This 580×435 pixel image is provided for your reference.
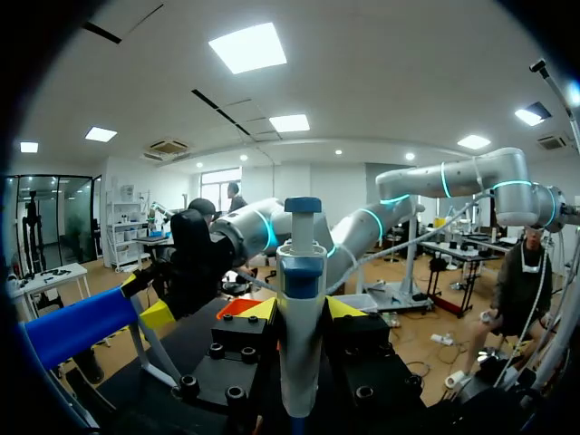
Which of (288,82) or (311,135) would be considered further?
(311,135)

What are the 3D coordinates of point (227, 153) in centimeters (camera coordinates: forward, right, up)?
(400.3, -166.3, 169.1)

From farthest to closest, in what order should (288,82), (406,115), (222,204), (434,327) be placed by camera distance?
1. (222,204)
2. (406,115)
3. (288,82)
4. (434,327)

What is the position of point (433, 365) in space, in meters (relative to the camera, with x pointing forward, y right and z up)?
(0.921, 1.054, -1.089)

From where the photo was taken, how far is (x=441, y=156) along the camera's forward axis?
352.4 cm

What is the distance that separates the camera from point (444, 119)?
203.5 cm

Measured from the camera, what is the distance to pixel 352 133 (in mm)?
3324

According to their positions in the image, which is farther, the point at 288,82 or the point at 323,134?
the point at 323,134

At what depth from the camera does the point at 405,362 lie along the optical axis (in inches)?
41.75

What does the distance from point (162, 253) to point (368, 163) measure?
5348mm

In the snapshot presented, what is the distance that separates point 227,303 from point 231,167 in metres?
5.401

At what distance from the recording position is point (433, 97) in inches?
62.82

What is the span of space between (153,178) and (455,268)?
762.3cm

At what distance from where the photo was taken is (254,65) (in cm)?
133.9

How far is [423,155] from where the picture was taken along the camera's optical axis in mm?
3751

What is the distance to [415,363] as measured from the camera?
1013mm

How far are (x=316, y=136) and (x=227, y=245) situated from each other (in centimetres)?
377.9

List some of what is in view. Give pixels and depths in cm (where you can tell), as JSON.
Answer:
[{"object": "dark glass partition", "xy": [41, 217]}, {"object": "ceiling", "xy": [362, 82], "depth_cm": 166.7}]
